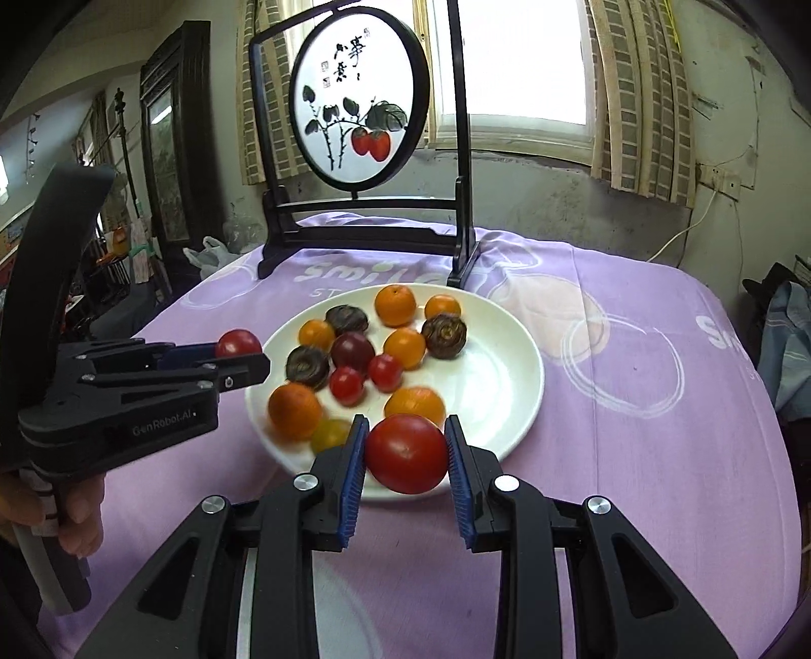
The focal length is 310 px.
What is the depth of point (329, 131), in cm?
38.8
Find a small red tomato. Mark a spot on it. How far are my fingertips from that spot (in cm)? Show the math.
Where the fingertips would meet: at (409, 431), depth ~ 12.9 cm
Small red tomato: at (384, 369), depth ~ 25.7 cm
Ahead = object depth - fingertip depth = 25.7 - 12.9 = 12.8 cm
Right of the fingertips ~ -2.0 cm
Down from the fingertips ~ -1.7 cm
Straight-line distance = sqrt(ahead**2 + right**2 + down**2) = sqrt(12.8**2 + (-2.0)**2 + (-1.7)**2) = 13.1 cm
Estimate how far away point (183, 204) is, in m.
1.13
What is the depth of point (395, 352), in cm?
27.7
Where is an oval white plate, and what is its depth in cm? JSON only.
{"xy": [491, 385], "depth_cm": 26.2}
